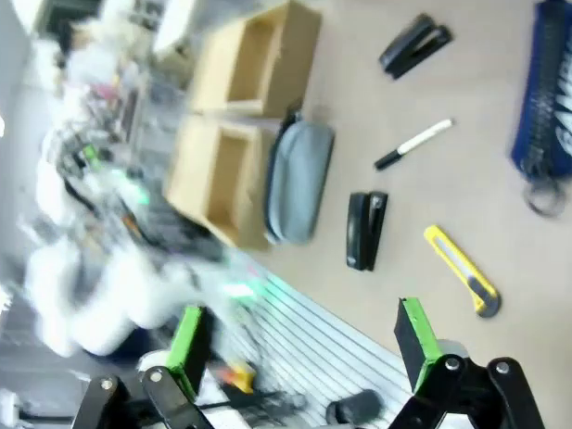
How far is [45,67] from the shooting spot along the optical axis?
3.152 metres

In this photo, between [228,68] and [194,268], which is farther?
[194,268]

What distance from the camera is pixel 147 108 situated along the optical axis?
2353 mm

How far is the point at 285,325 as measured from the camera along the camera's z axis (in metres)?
0.891

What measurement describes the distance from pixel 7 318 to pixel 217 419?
4343mm

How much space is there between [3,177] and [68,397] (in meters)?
2.983

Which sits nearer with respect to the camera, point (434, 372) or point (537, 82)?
point (434, 372)

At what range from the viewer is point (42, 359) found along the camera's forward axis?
9.977ft

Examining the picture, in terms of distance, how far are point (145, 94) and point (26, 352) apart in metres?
3.395

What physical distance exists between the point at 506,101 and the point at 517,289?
23.0cm

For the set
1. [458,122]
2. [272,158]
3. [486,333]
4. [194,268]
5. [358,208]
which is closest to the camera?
[486,333]

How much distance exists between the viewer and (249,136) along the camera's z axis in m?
0.687

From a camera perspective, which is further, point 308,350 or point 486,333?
point 308,350

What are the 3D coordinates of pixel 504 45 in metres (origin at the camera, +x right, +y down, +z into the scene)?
(0.290, -0.226, 0.340)

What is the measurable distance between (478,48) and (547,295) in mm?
330

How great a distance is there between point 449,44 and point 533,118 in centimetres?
23.1

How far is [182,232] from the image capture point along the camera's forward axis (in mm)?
2536

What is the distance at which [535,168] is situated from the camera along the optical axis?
0.845 ft

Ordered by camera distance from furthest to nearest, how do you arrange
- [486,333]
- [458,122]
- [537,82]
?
[458,122] → [486,333] → [537,82]

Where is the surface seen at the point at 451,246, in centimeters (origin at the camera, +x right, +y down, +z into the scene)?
(21.3, 4.0, 39.7)

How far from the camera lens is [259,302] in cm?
99.7

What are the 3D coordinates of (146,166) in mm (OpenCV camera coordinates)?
(-1046, -367, 2369)

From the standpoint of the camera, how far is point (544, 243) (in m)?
0.297
